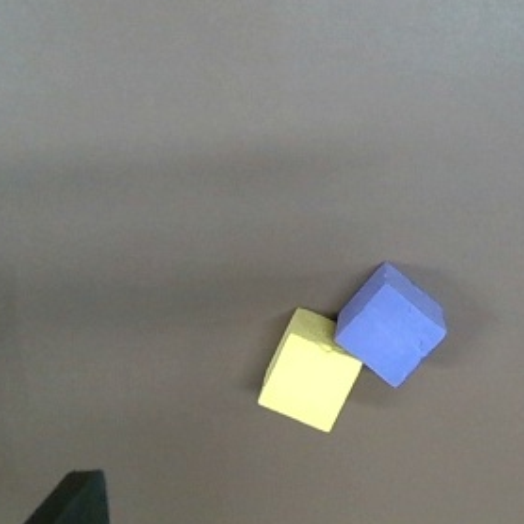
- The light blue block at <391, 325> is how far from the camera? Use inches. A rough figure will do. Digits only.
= 21
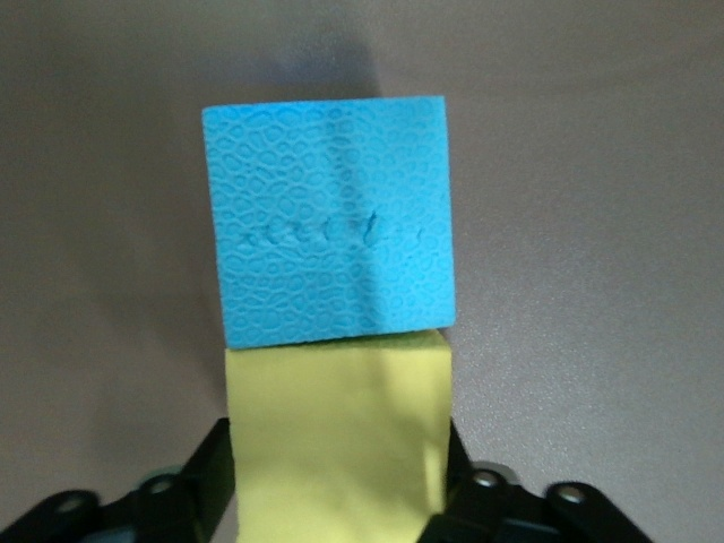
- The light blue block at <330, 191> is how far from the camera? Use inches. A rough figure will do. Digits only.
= 4
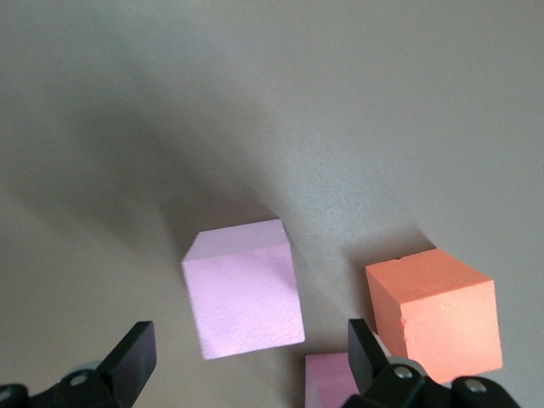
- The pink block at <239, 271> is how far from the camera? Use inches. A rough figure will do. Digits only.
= 7
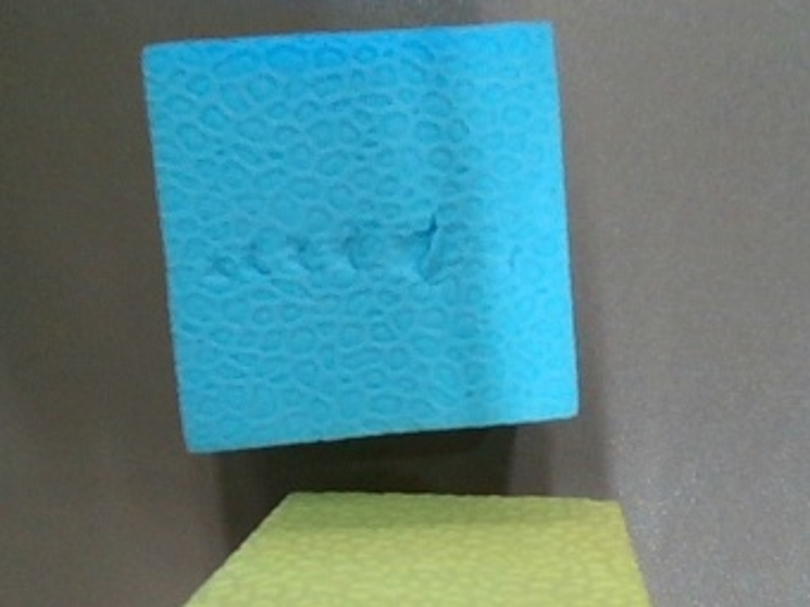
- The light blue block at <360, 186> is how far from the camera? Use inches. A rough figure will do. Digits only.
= 5
